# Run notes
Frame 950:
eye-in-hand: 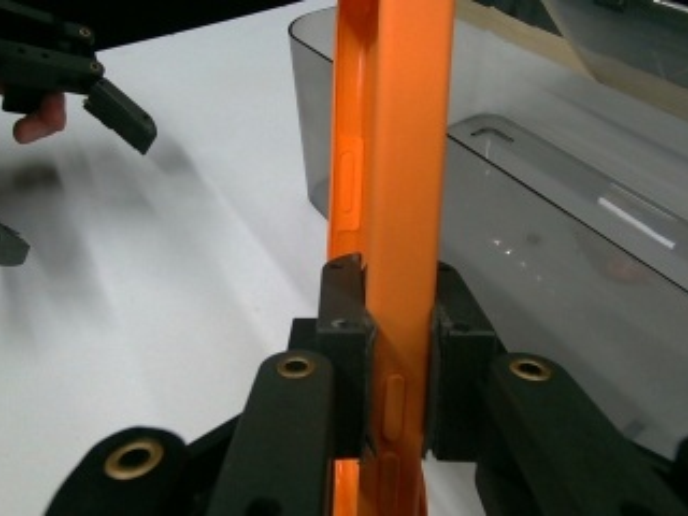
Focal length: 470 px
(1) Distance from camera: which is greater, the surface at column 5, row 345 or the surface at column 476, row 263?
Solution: the surface at column 5, row 345
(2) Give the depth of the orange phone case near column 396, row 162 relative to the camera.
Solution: around 74 millimetres
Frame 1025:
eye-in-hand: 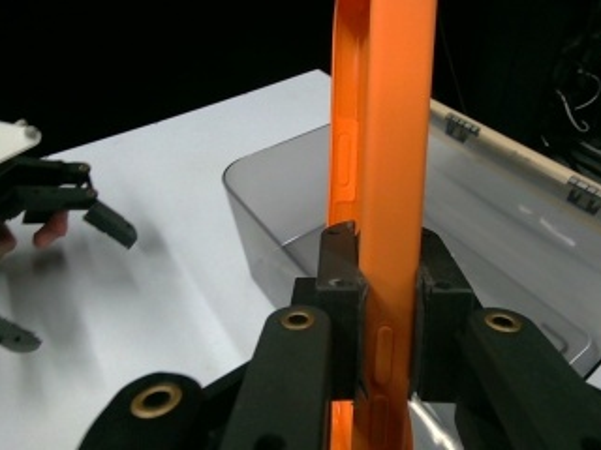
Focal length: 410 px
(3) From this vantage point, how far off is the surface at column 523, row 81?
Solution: around 1305 millimetres
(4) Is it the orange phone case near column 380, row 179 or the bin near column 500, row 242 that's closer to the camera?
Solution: the orange phone case
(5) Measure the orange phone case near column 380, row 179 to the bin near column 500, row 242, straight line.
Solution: around 312 millimetres
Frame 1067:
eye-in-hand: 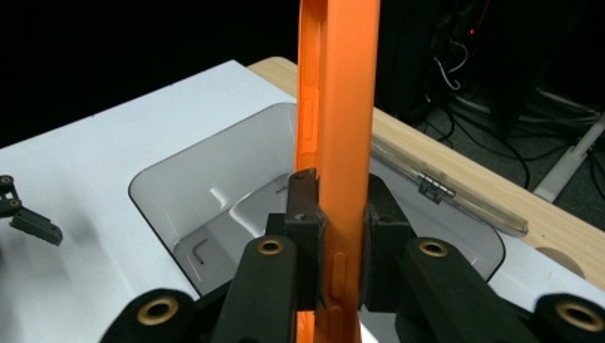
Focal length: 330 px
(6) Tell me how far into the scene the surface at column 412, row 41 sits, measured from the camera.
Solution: around 1337 millimetres
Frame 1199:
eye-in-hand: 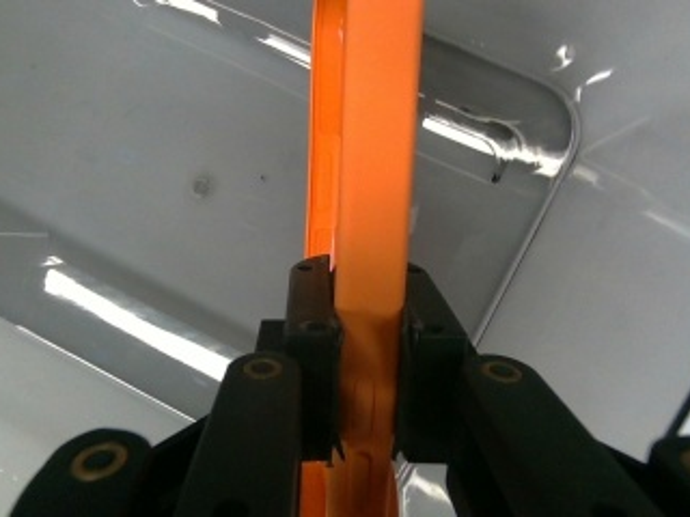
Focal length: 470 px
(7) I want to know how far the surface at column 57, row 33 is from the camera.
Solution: around 169 millimetres
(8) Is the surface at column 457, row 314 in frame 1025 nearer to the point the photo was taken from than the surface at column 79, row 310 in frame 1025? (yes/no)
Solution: yes
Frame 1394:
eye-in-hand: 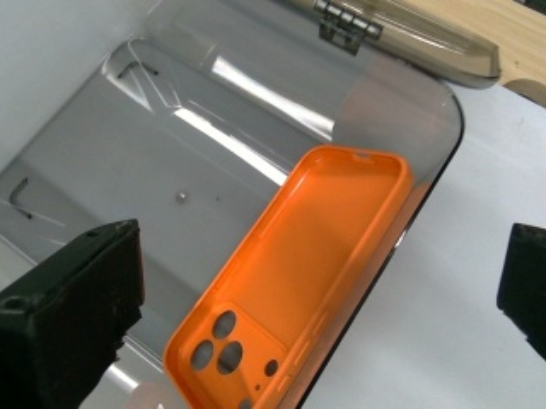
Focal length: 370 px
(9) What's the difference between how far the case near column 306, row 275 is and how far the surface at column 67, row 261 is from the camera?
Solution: around 143 millimetres
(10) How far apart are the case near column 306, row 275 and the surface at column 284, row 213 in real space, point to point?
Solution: around 40 millimetres
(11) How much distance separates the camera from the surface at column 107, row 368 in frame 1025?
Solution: around 293 millimetres
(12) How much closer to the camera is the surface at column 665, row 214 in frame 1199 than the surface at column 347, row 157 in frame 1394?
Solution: 51 millimetres
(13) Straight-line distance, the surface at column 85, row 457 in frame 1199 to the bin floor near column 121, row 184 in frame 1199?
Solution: around 140 millimetres
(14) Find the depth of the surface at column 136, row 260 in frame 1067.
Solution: around 312 millimetres
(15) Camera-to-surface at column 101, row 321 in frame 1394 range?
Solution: around 71 millimetres
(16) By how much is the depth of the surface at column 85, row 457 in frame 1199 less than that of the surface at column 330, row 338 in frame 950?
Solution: 20 millimetres
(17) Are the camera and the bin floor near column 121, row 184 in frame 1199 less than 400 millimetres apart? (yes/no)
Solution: yes
